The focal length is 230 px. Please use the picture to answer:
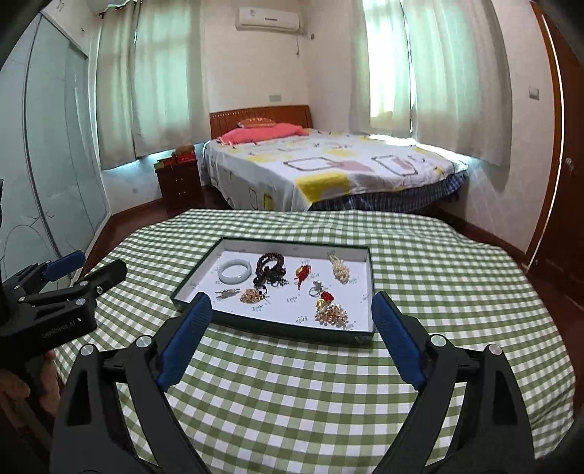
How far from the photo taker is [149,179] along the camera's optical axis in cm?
218.9

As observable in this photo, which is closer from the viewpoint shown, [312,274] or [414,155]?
[312,274]

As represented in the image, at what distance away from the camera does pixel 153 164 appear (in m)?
2.140

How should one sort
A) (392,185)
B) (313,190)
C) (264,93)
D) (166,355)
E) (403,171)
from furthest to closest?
(264,93), (403,171), (392,185), (313,190), (166,355)

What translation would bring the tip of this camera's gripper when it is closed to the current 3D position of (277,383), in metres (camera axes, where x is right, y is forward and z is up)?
(-0.019, 0.113, -0.153)

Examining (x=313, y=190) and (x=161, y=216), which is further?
(x=161, y=216)

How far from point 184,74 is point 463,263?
2.834 meters

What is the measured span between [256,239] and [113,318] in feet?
1.193

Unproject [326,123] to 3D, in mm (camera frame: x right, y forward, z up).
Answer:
(445, 2616, 1431)

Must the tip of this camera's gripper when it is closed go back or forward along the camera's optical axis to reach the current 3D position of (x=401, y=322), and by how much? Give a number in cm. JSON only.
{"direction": "back", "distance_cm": 4.2}

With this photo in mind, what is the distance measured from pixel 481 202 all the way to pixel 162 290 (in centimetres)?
193.5

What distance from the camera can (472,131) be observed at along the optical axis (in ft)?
3.579

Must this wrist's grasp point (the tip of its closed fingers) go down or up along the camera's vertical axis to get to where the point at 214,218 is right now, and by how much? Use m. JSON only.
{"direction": "up", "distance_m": 0.094}

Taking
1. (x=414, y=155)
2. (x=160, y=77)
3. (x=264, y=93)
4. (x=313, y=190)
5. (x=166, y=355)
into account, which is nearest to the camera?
(x=166, y=355)

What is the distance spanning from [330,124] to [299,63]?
1071 millimetres

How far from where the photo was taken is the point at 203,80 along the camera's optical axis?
191.1cm

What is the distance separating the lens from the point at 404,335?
0.263ft

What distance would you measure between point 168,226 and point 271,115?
2.423 metres

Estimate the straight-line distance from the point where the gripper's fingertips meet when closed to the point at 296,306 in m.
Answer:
0.244

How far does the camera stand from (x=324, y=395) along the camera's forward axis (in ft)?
0.733

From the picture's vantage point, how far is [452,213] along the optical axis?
150.6 cm

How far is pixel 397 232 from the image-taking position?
0.567 metres

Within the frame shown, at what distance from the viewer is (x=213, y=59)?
1.950 meters

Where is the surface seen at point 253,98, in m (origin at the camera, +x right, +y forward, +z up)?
(-0.492, 2.435, 1.719)

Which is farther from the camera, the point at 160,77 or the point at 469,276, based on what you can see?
the point at 160,77

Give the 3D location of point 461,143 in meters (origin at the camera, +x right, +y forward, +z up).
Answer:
(1.214, 1.176, 0.660)

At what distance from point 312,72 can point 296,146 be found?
1785 millimetres
